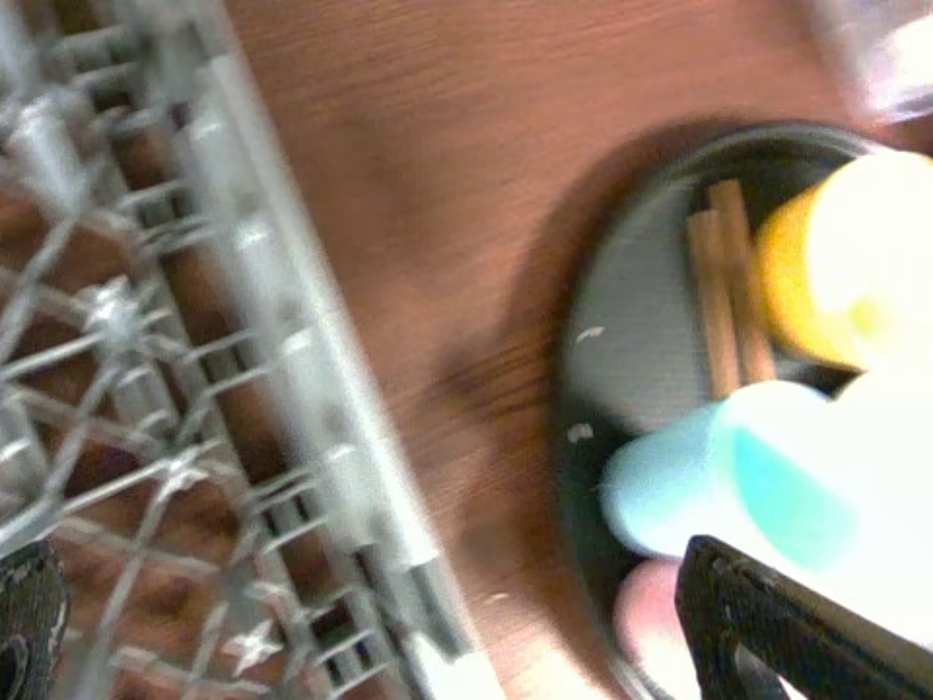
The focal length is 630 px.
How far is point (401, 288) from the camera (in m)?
0.301
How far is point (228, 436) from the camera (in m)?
0.265
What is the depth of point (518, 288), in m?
0.320
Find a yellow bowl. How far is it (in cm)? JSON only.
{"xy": [873, 259], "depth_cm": 38.0}
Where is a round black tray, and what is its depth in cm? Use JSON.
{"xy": [632, 372], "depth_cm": 33.2}
